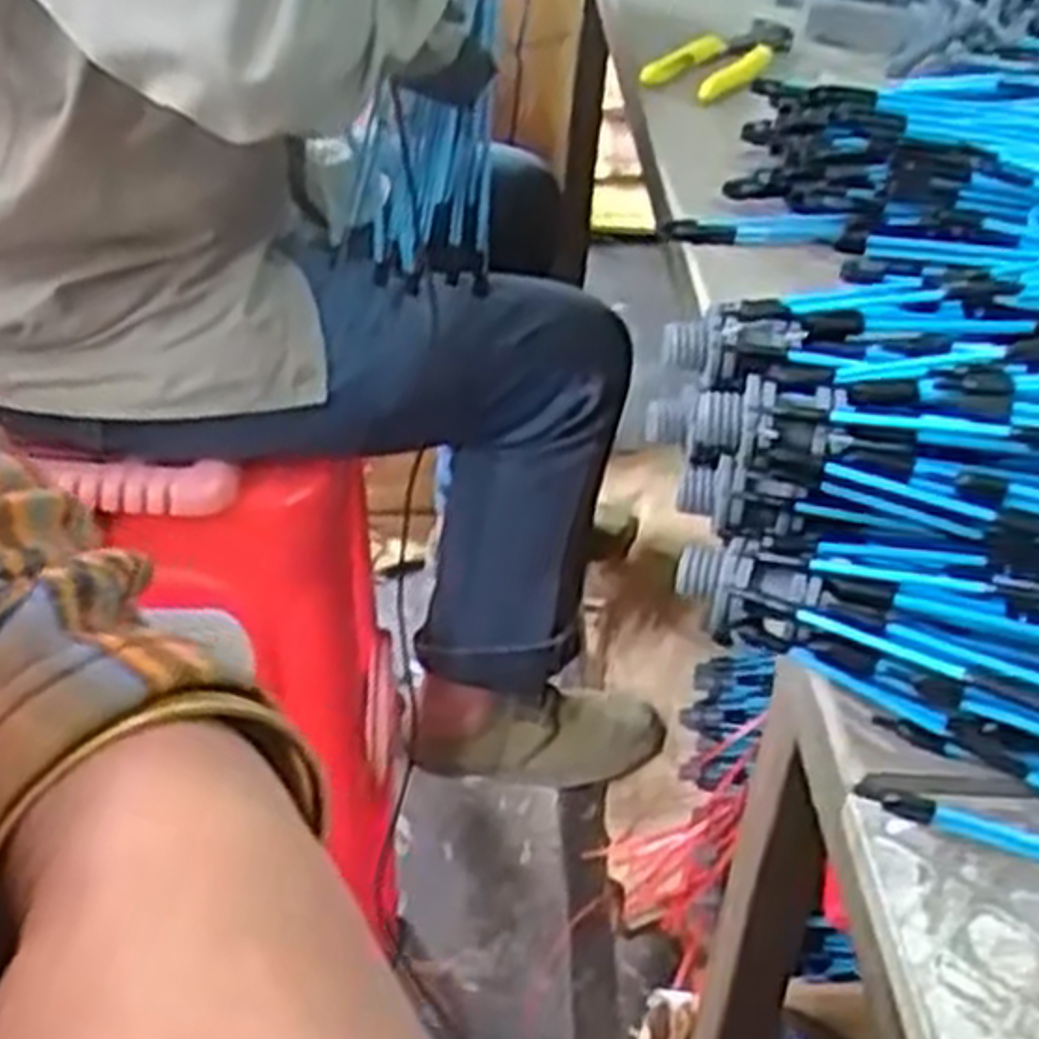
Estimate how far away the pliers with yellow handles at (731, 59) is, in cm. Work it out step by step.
Opposite edges: (645, 88), (778, 22)
Real size ≈ 9.3 cm
Apparent size = √((778 − 645)² + (88 − 22)²) = 148 px
Focal length ≈ 1380 px
Depth = focal length × real size ÷ apparent size = 1380 × 9.3 ÷ 148 = 86.7 cm
